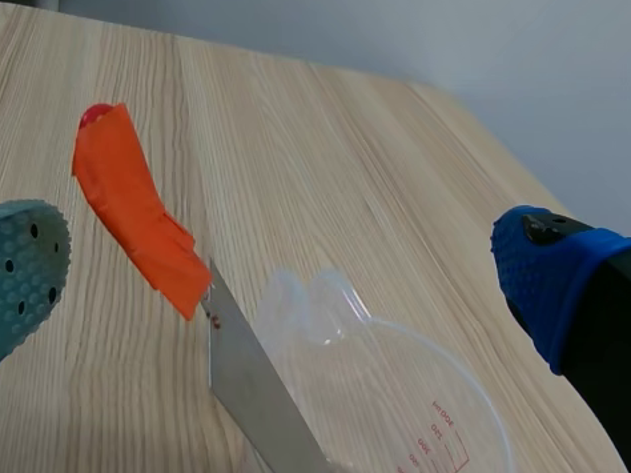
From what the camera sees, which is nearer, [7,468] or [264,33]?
[7,468]

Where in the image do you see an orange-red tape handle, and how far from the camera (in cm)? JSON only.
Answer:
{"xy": [135, 208], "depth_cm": 10.6}

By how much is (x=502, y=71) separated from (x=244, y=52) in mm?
355

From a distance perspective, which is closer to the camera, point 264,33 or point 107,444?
point 107,444

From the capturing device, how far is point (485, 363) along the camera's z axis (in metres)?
0.335

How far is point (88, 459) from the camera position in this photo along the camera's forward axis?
22.1 centimetres

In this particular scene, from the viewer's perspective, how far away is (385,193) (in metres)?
0.464

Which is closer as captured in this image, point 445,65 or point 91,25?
point 91,25

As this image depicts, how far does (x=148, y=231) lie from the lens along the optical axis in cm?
10.9

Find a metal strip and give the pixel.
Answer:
[268, 408]

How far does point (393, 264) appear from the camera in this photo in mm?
388

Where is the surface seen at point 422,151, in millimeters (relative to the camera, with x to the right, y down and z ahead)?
(116, -92, 558)

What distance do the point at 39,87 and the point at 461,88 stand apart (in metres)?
0.541

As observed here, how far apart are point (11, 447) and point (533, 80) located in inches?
27.89

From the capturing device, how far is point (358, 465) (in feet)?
0.833

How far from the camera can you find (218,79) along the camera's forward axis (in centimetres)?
54.9

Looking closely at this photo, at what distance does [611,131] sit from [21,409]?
2.451 ft

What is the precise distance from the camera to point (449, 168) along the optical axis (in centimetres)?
54.4

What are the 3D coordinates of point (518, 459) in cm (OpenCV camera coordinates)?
(11.1, 12.1, 28.5)
